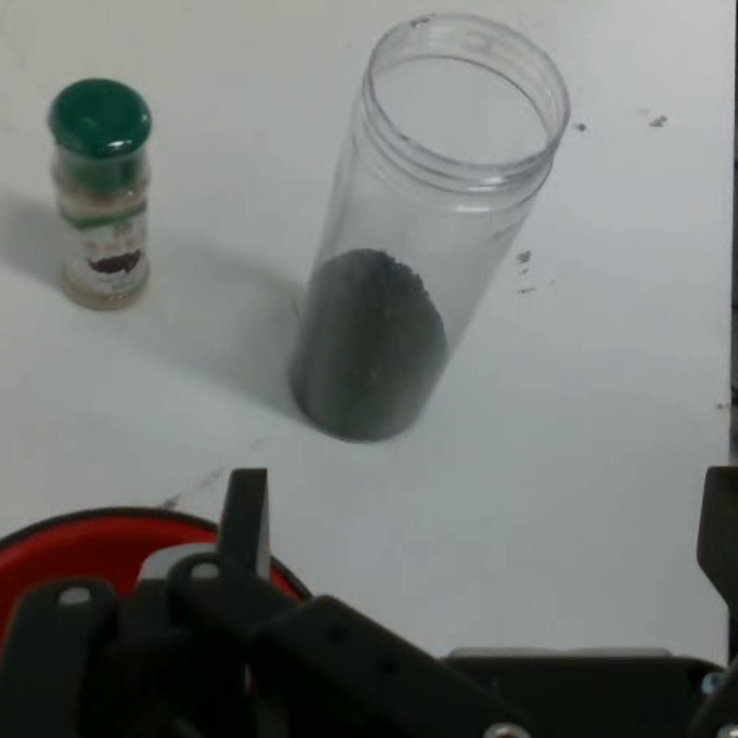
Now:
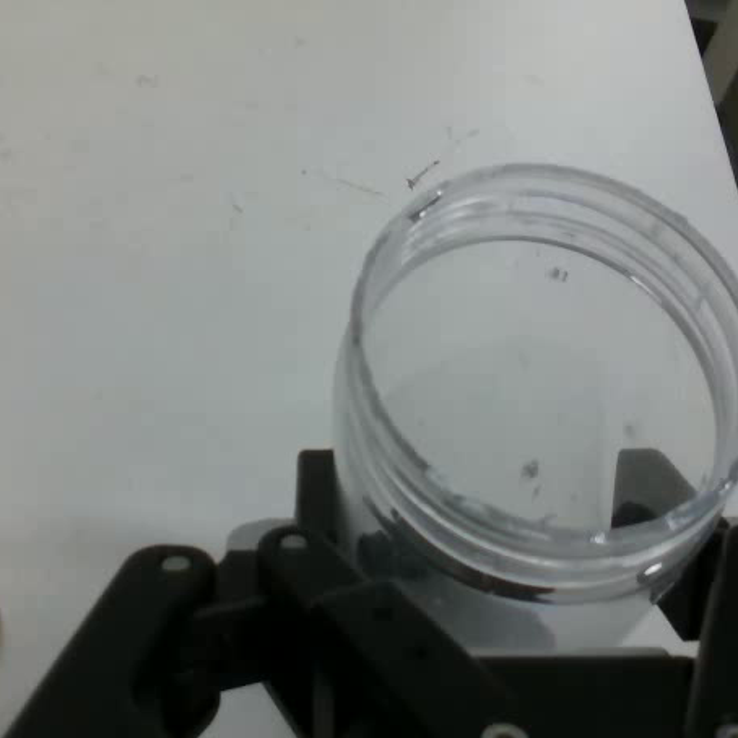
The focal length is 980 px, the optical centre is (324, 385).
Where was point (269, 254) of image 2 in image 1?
hidden
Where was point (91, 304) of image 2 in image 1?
[237, 92]
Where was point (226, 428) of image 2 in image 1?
[315, 191]
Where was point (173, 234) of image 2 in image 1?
[303, 56]
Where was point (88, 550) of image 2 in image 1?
[209, 245]
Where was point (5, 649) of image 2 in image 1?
[147, 290]
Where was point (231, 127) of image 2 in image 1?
out of view
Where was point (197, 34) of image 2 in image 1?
out of view
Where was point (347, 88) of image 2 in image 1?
out of view
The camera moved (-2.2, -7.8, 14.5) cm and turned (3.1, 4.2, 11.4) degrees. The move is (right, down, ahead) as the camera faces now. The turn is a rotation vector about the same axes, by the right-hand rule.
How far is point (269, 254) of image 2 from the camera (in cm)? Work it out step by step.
Same point in image 1: hidden, so can't triangulate
Depth by eye: about 38.5 cm
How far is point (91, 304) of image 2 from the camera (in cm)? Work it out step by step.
Same point in image 1: (237, 92)
Lens distortion: small
With the camera's turn undone = (237, 92) rotated by (-3.1, -4.2, -11.4) degrees = (115, 176)
Shift in y = 176 - 304 = -128 px
Pixels from centre = 176 - 385 = -209 px
Depth = (focal length * move down - pixels from centre * move ahead) / shift = (980 * (-7.8) - (-209) * 14.5) / (-128) = (-7644 - (-3030.5)) / (-128) = -4613.5 / (-128) = 36.0 cm
